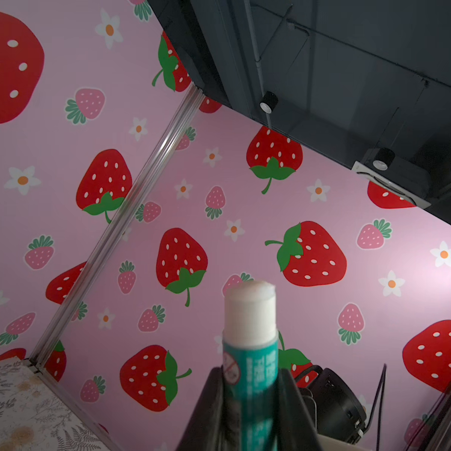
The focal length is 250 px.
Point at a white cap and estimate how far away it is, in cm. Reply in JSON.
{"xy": [259, 331], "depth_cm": 6.9}
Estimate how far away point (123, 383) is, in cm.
71.6
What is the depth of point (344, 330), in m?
0.636
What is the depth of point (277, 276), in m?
0.683
